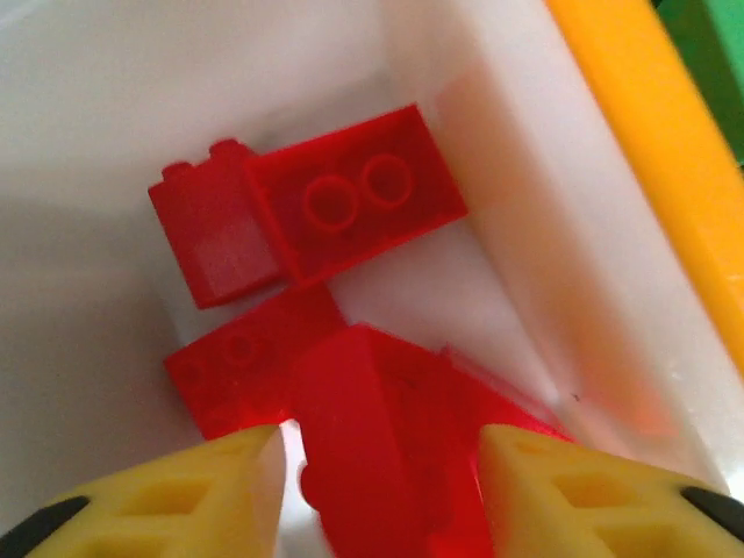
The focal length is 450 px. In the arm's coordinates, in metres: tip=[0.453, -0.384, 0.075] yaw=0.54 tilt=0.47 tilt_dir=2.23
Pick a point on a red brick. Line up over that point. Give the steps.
Red brick: at (384, 501)
Going straight down, the gripper lands at: (384, 445)
Offset right in the image: about 0.000 m
Offset up in the image: about -0.006 m
Image right, in the arm's axes = (cos(yaw), sin(yaw)) = (cos(0.54), sin(0.54)) = (0.858, 0.514)
Image up, in the arm's axes = (-sin(yaw), cos(yaw)) = (-0.514, 0.858)
Move = offset right * image right + offset up * image up = 0.000 * (0.858, 0.514) + (-0.006) * (-0.514, 0.858) = (0.003, -0.005) m
New position = tip + move = (0.453, -0.384) + (0.003, -0.005) = (0.456, -0.389) m
Length of the move = sqrt(0.003^2 + (-0.005)^2) = 0.006 m
Lined up already (within 0.02 m)? 0.006 < 0.02, so yes
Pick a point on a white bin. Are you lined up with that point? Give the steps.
White bin: at (512, 198)
Going straight down, the gripper lands at: (384, 445)
Offset right in the image: about 0.026 m
Offset up in the image: about 0.049 m
Image right, in the arm's axes = (cos(yaw), sin(yaw)) = (cos(0.54), sin(0.54)) = (0.858, 0.514)
Image up, in the arm's axes = (-sin(yaw), cos(yaw)) = (-0.514, 0.858)
Move = offset right * image right + offset up * image up = 0.026 * (0.858, 0.514) + 0.049 * (-0.514, 0.858) = (-0.003, 0.055) m
New position = tip + move = (0.453, -0.384) + (-0.003, 0.055) = (0.450, -0.329) m
Length of the move = sqrt((-0.003)^2 + 0.055^2) = 0.055 m
Lined up (within 0.02 m)? 0.055 >= 0.02, so no
